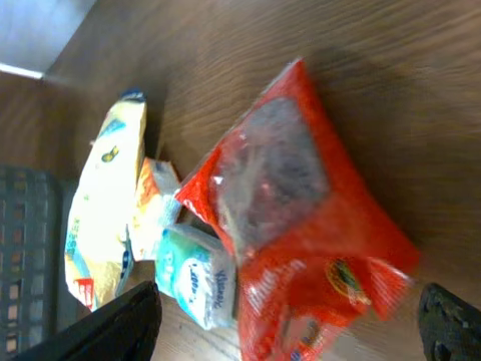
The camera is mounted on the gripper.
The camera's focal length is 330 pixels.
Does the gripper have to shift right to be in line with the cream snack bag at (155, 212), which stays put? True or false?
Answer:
false
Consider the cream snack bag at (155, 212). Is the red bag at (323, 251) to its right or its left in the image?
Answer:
right
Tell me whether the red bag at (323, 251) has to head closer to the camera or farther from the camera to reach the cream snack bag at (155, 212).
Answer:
farther
